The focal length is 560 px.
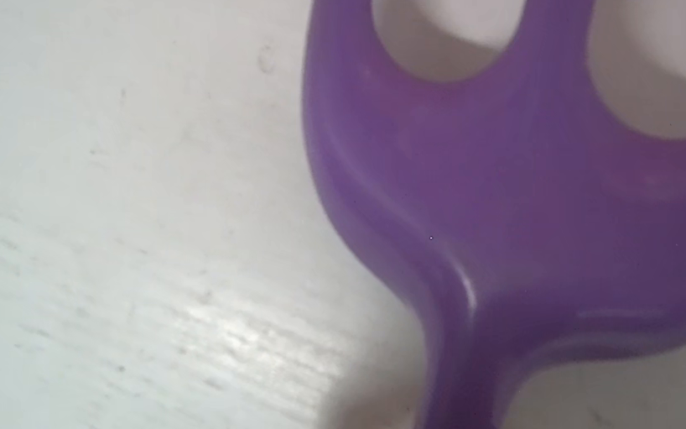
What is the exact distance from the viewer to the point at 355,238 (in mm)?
88

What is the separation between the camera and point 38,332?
0.12 meters

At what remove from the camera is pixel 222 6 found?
0.333ft

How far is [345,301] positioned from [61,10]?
0.240 feet

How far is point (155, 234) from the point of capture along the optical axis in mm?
111

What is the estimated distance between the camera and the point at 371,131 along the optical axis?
81 mm

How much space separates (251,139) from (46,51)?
4.4cm

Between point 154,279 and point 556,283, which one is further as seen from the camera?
point 154,279

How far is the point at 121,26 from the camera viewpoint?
107 mm

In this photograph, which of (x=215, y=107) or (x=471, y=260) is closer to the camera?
(x=471, y=260)

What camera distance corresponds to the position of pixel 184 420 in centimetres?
11.5

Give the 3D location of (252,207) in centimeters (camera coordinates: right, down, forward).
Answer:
(-1.6, -0.1, 10.5)

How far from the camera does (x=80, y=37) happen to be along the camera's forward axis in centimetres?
11.0

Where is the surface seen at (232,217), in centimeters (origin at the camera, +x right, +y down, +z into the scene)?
(-1.9, 0.0, 10.7)

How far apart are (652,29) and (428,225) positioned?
46 mm

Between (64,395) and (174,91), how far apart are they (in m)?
0.06

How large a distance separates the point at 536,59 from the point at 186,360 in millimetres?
82

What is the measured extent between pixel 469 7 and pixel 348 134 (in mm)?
30

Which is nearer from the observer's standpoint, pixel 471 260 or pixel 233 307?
pixel 471 260

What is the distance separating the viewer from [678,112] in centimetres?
8.3

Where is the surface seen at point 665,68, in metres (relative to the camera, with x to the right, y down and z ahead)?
(0.051, -0.021, 0.082)
